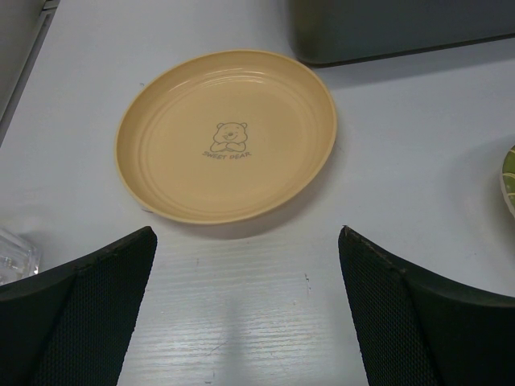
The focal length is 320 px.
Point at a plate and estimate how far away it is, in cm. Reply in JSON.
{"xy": [229, 133], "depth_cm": 30.0}
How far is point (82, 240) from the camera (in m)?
0.268
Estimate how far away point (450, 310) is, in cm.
6.1
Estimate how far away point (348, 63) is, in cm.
33.4
